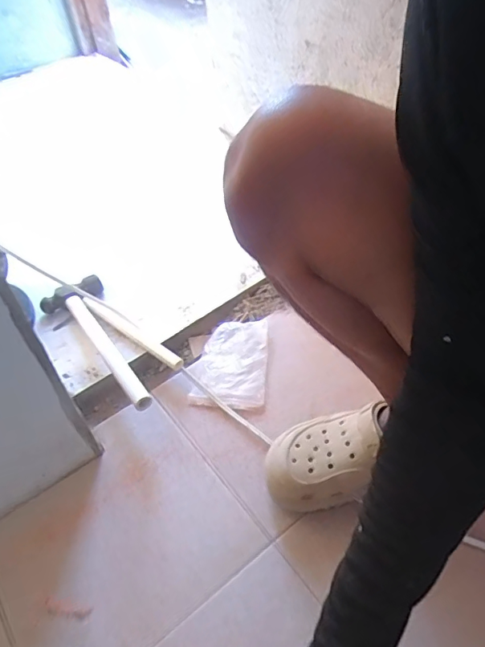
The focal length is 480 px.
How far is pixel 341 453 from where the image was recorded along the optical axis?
0.580 metres

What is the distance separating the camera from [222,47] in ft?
2.841

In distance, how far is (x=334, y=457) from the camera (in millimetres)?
581

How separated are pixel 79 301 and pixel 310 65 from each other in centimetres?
54.7

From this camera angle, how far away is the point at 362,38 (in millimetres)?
720

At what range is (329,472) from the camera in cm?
57.1

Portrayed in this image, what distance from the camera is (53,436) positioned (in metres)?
0.585

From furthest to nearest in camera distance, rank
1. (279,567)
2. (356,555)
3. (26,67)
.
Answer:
(26,67), (279,567), (356,555)

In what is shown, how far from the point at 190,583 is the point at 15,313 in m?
0.363

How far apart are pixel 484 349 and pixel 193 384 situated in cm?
48.1

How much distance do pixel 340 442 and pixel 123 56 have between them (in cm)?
116.7

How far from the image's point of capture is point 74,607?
54.3 cm

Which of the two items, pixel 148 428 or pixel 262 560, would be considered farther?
pixel 148 428

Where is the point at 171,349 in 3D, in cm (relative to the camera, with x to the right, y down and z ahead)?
(-10.9, 4.0, 73.3)

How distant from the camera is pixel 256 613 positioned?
21.18 inches

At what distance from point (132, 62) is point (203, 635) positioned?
4.447 ft

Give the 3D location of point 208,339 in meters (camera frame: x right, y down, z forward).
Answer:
(-0.056, 0.026, 0.782)

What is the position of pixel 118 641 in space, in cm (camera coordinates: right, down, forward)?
(-13.5, 34.6, 52.0)

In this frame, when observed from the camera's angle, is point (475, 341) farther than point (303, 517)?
No

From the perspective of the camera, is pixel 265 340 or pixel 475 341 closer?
pixel 475 341

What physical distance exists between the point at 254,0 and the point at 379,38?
237mm

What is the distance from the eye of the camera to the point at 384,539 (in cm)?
36.9

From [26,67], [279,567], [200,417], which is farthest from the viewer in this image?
[26,67]
